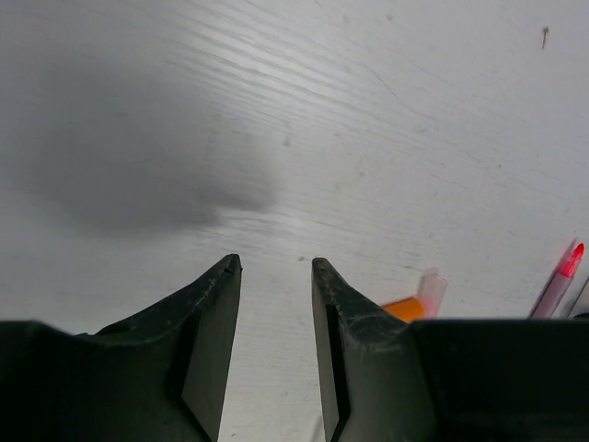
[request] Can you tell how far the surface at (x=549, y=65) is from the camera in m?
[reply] 0.185
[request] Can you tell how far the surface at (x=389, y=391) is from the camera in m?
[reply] 0.047
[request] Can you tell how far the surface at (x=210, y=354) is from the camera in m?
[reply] 0.099
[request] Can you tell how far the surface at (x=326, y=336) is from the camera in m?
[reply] 0.091
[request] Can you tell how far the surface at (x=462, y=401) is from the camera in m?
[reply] 0.030
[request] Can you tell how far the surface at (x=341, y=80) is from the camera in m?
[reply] 0.156
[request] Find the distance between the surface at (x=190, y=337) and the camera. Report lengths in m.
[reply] 0.081
